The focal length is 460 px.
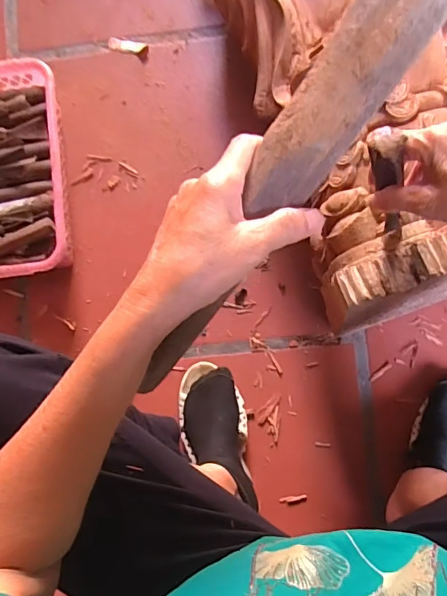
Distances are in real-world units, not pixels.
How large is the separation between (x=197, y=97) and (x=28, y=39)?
314 mm

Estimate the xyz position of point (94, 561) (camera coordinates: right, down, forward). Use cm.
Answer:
(-13.0, 26.5, 44.5)

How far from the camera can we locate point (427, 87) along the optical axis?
54.9cm

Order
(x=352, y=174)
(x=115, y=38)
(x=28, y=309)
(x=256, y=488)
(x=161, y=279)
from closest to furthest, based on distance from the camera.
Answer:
(x=161, y=279)
(x=352, y=174)
(x=256, y=488)
(x=28, y=309)
(x=115, y=38)

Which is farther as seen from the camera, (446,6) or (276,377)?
(276,377)

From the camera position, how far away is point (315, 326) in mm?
692

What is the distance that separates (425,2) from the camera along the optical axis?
0.927ft

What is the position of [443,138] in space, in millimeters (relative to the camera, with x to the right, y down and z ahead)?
(164, -117, 349)

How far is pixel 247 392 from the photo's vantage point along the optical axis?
0.674 m

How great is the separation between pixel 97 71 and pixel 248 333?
1.631ft

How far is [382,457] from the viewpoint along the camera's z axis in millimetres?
631

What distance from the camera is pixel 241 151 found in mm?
319

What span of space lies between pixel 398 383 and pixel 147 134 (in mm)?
549

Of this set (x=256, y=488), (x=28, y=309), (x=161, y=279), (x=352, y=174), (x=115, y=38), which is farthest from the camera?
(x=115, y=38)

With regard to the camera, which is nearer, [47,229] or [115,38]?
[47,229]

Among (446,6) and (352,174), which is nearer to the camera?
(446,6)

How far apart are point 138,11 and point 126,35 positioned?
0.152ft

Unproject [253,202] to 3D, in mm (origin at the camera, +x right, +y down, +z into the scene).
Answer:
(21, -62, 316)

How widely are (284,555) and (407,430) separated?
417mm

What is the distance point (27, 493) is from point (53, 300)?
0.501m

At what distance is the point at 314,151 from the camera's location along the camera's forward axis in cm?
30.7

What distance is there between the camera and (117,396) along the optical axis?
0.297 meters

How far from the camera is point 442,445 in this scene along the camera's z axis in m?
0.567
